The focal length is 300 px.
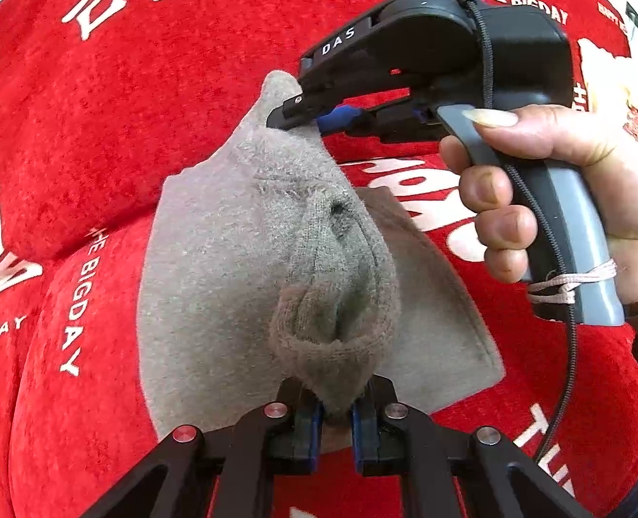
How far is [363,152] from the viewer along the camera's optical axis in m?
0.402

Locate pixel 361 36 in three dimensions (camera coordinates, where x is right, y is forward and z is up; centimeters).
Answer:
(1.5, 9.0, 8.7)

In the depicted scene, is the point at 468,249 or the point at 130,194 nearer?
the point at 468,249

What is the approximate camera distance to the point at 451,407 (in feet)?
0.540

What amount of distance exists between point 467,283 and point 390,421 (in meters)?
0.201

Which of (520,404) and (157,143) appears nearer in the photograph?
(520,404)

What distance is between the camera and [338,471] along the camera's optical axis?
0.142 meters

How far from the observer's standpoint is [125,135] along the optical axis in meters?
0.274

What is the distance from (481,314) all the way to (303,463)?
20.3 cm

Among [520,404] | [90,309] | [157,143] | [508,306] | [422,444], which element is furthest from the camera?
[157,143]

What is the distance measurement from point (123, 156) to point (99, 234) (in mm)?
154

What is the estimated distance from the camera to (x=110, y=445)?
0.152 metres

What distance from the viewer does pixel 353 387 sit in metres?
0.086

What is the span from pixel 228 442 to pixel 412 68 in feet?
0.495

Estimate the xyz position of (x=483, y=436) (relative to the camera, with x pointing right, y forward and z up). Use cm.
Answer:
(4.3, 5.9, -4.7)

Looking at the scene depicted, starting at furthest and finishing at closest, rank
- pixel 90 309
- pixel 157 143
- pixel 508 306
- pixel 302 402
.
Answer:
pixel 157 143 > pixel 90 309 > pixel 508 306 > pixel 302 402

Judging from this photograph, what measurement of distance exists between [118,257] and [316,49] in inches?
13.36

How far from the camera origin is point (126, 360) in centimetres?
20.7

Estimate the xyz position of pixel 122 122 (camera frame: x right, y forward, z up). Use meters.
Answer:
(-0.233, 0.265, 0.163)

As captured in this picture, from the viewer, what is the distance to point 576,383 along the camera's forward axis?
0.157 m

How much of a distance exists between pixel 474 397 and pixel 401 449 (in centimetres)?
14.1

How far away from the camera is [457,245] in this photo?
27.3 centimetres

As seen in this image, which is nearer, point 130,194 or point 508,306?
point 508,306
